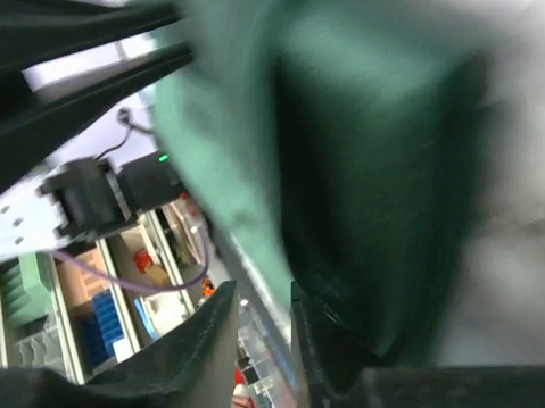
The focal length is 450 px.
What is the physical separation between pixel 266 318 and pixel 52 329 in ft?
7.699

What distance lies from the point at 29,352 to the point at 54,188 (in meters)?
2.218

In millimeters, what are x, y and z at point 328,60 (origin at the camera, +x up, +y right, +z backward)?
(24, 9, -75)

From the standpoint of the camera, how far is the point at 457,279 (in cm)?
8.2

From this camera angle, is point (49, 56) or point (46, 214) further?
point (46, 214)

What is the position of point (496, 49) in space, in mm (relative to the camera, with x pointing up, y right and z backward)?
(19, 28, -55)

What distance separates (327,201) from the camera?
0.102 metres

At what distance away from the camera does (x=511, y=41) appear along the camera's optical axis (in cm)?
5.3

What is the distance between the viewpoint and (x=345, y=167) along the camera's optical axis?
0.087 metres

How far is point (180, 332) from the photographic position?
0.323 ft

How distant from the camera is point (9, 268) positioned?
253.4 cm

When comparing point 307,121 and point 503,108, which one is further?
point 307,121

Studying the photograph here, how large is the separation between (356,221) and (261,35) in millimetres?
42

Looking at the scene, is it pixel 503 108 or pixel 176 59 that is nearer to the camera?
pixel 503 108

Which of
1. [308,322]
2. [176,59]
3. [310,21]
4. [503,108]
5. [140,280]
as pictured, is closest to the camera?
[503,108]

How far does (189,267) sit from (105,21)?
2466 millimetres

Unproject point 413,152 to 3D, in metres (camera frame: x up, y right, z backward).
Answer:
(0.008, 0.022, -0.069)

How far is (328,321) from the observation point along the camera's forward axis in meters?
0.103

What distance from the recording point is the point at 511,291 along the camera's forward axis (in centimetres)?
7.0

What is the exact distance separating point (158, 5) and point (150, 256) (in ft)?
8.496

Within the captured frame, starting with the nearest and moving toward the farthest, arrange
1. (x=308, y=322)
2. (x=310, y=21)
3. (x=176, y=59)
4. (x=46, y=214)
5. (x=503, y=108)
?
(x=503, y=108) → (x=310, y=21) → (x=308, y=322) → (x=176, y=59) → (x=46, y=214)

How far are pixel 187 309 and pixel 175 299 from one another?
90mm

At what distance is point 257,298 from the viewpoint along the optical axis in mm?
381
